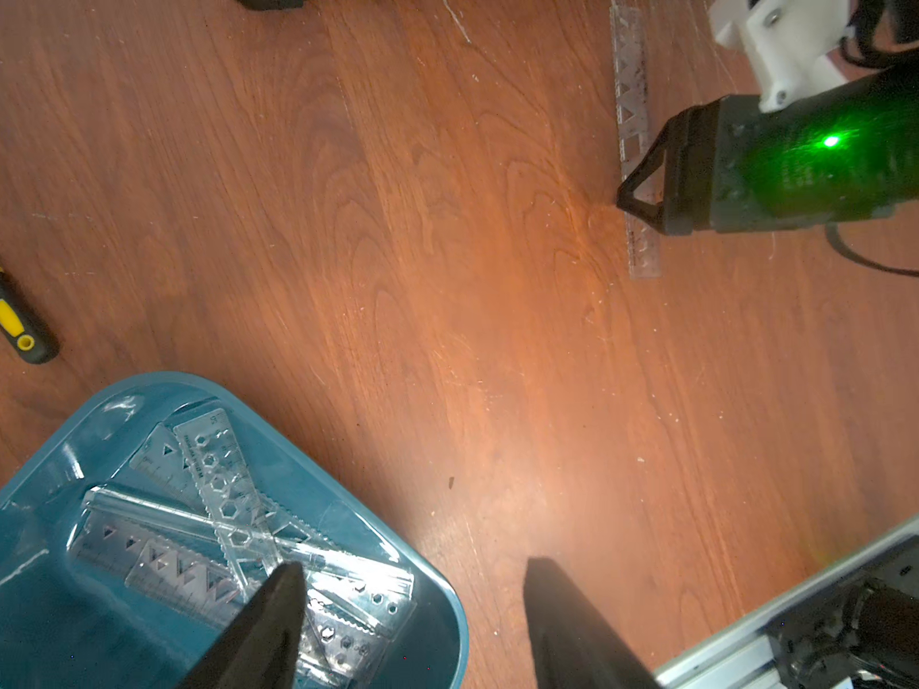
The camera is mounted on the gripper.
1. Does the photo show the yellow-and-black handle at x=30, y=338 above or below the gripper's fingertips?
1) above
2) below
1
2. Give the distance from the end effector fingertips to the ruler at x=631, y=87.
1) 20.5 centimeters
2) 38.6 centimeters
2
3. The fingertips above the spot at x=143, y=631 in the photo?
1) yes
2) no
1
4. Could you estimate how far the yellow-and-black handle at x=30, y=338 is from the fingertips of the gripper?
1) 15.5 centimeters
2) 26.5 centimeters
2
